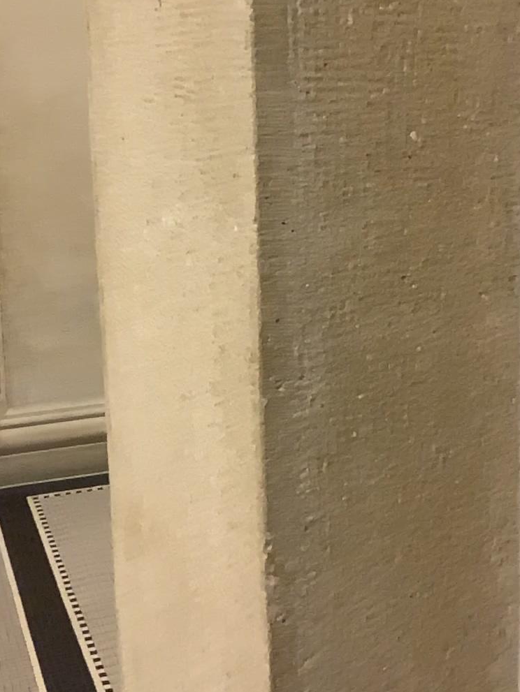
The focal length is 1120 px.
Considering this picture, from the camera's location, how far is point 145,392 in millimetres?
1014

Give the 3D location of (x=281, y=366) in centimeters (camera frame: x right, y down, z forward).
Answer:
(1, 1, 69)

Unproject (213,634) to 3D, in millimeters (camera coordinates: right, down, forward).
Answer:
(-35, 216, 857)

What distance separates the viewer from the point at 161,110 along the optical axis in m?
0.84

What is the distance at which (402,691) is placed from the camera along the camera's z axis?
0.78 m

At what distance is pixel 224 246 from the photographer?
72cm

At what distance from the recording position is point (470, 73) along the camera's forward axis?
0.69m

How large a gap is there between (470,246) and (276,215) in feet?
0.44

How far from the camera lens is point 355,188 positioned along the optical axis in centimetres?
68

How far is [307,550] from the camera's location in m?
0.73

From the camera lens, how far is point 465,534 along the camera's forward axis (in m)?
0.77

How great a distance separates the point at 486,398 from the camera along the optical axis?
75 cm

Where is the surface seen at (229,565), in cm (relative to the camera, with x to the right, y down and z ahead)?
(-2, 15, 79)
